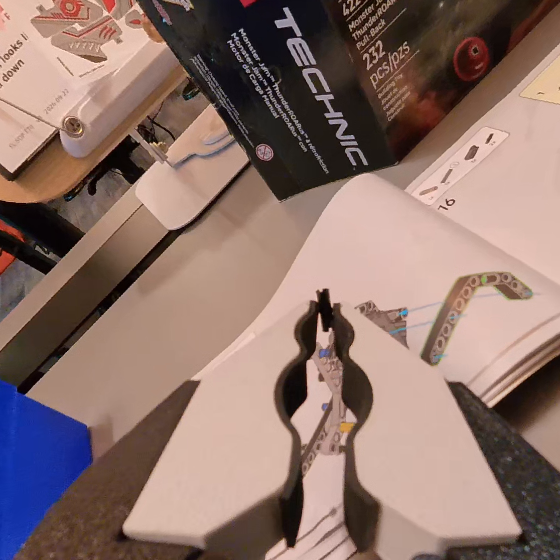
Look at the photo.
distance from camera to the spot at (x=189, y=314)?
28.6 cm
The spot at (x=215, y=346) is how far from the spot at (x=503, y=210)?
17.2 cm
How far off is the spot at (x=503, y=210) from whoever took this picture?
18.1 cm
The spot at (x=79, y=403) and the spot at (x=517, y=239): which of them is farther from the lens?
the spot at (x=79, y=403)
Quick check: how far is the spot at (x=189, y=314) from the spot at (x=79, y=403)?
10.9 cm
